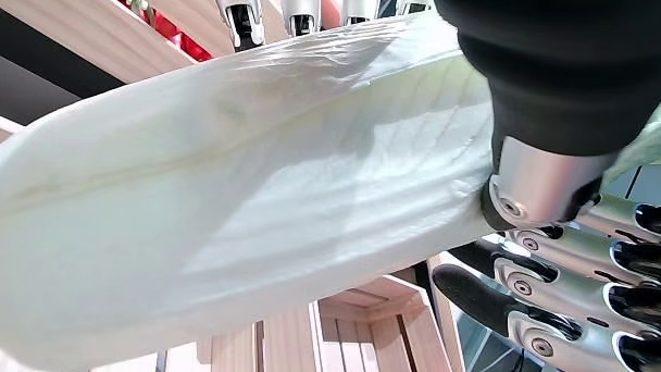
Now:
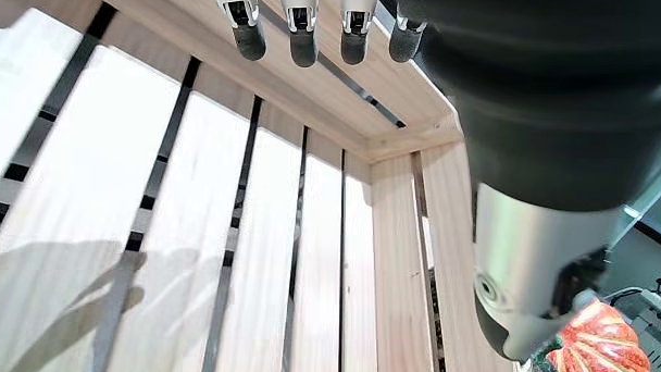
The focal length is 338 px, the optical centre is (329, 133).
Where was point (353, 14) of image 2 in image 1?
moved
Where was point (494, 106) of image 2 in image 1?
on the gripper
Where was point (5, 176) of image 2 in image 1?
out of view
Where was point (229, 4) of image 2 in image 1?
on the gripper
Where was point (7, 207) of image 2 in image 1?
out of view
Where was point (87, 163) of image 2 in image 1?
out of view
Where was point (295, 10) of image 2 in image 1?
moved
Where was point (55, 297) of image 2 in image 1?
out of view
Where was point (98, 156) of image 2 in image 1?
out of view
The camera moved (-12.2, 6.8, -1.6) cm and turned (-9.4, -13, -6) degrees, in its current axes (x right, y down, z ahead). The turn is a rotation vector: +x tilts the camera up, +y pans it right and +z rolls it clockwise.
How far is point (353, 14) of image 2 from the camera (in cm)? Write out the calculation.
In image 1: it moved, so can't triangulate
Depth by eye ≈ 16.6 cm
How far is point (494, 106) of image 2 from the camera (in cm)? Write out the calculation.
In image 1: it moves with the camera, so can't triangulate
Depth by eye ≈ 6.5 cm
